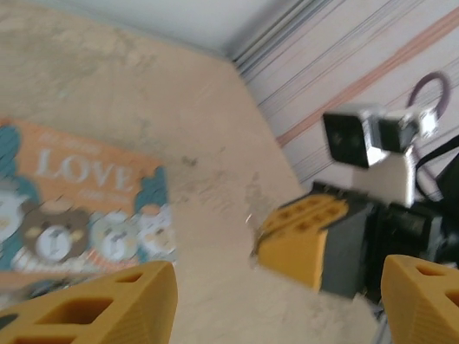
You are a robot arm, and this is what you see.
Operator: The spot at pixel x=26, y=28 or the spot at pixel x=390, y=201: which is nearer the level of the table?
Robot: The spot at pixel x=26, y=28 is lower.
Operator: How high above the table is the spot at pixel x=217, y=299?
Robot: Its height is 0.000 meters.
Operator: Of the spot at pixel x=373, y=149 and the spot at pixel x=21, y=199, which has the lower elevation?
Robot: It's the spot at pixel x=21, y=199.
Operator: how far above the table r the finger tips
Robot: The tips are 0.286 meters up.
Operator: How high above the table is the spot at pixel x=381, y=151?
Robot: Its height is 0.297 meters.
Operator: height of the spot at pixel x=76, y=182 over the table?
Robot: It's 0.073 meters up.
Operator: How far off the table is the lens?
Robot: The camera is at 0.342 meters.
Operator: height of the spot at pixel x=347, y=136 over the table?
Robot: It's 0.283 meters up.
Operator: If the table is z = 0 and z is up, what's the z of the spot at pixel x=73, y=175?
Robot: It's 0.073 meters up.
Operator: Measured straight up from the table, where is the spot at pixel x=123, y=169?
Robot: Its height is 0.073 meters.
